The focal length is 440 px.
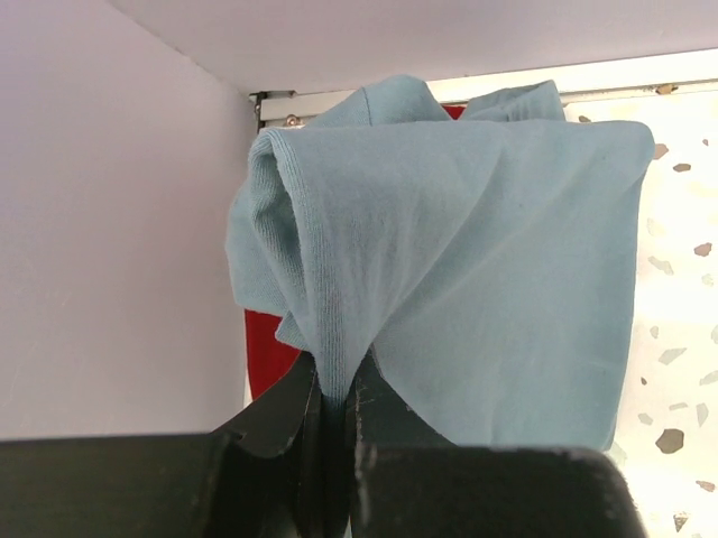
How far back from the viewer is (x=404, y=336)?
0.555 ft

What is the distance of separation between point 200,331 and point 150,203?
4.79 inches

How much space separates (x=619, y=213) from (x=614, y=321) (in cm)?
7.4

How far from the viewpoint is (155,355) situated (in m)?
0.347

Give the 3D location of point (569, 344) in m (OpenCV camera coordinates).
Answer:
(0.138, 0.049, 0.296)

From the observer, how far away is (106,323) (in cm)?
30.5

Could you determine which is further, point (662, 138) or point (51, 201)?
point (662, 138)

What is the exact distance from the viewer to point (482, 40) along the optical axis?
0.302m

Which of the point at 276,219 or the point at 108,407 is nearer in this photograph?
the point at 276,219

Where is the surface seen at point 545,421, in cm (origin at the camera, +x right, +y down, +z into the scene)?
(12.1, 10.0, 29.2)

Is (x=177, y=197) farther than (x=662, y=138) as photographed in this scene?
Yes

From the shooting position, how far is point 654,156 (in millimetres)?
303

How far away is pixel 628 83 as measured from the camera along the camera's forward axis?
1.023 ft

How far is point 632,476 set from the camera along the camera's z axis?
301 mm

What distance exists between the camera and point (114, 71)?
300 millimetres

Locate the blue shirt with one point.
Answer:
[471, 269]

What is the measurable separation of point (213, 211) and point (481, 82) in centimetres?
25.9

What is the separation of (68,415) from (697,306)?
1.390 feet
